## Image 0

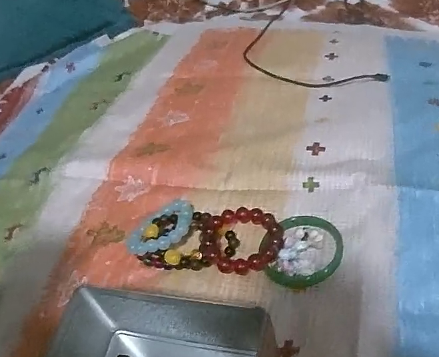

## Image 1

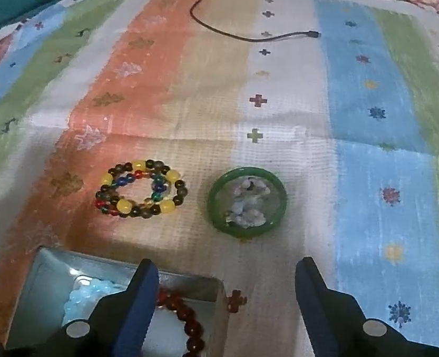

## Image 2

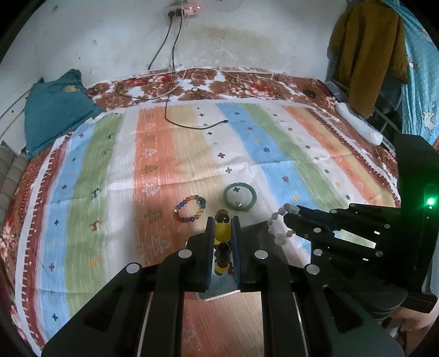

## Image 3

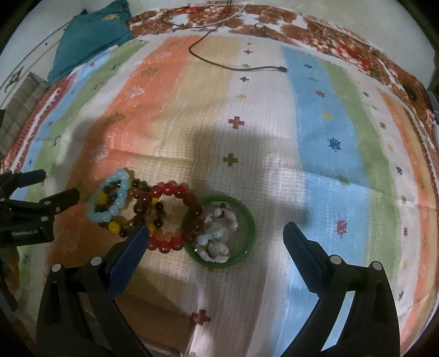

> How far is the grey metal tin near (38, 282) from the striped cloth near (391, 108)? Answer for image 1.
408 mm
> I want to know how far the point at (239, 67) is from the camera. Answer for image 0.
About 597 mm.
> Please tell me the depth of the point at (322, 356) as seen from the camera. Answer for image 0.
Somewhere near 261 mm.
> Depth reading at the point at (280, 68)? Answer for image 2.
That's 936 mm.
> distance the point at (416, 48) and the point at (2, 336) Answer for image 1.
Around 676 mm, point to point.
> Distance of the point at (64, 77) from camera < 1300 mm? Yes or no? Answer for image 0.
Yes.
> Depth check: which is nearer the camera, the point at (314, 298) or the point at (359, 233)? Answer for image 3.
The point at (314, 298) is closer to the camera.
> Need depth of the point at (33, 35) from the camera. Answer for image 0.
Approximately 806 mm.
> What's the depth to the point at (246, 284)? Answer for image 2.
The depth is 65 mm.
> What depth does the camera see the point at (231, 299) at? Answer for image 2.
About 229 mm from the camera.
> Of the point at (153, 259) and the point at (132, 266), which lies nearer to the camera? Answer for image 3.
Going with the point at (132, 266).
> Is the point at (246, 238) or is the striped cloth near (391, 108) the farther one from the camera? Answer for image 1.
The striped cloth near (391, 108) is the farther one.
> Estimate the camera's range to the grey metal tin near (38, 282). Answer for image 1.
The camera is 205 mm from the grey metal tin near (38, 282).
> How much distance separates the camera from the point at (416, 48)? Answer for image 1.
Approximately 441 mm.
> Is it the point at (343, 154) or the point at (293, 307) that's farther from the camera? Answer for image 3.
I'd go with the point at (343, 154).
